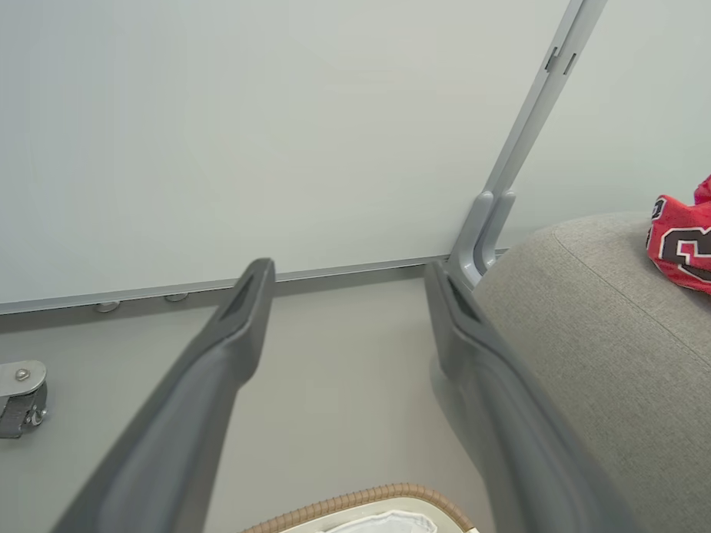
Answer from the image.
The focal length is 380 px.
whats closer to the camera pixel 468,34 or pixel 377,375 Pixel 468,34, by the look of it.
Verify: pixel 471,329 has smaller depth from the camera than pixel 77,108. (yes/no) yes
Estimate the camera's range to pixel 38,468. I'd estimate 41.7 cm.
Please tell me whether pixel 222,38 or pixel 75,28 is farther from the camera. My answer is pixel 222,38.
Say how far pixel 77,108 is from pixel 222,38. Approximately 17.3 cm.
